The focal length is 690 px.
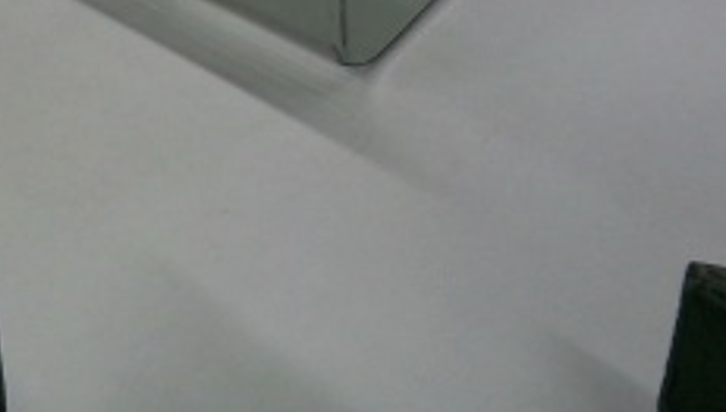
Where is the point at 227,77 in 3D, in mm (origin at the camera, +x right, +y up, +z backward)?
(-31, 29, -154)

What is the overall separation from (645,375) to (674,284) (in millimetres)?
18

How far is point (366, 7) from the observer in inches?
5.58

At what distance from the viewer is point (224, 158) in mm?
140

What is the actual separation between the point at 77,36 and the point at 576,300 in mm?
129

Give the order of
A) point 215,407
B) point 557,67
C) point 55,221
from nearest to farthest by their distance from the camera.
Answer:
1. point 215,407
2. point 55,221
3. point 557,67

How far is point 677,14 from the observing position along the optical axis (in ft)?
0.53

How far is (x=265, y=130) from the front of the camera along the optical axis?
0.14 m

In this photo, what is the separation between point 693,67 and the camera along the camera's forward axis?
151 mm

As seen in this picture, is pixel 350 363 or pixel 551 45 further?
pixel 551 45

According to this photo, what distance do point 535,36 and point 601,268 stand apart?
59mm

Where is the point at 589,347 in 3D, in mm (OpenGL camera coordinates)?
(36, -23, -115)

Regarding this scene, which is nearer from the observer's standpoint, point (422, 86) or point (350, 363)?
point (350, 363)

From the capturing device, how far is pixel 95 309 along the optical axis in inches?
4.73

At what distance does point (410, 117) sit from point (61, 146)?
76 millimetres

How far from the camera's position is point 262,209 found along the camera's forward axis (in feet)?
0.43

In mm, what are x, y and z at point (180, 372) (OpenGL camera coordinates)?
(-31, -29, -113)

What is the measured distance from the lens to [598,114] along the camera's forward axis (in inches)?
5.67

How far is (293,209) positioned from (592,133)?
0.197 feet

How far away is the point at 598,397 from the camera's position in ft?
0.36

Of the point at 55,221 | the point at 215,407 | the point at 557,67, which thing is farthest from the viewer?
the point at 557,67

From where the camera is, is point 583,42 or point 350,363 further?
point 583,42
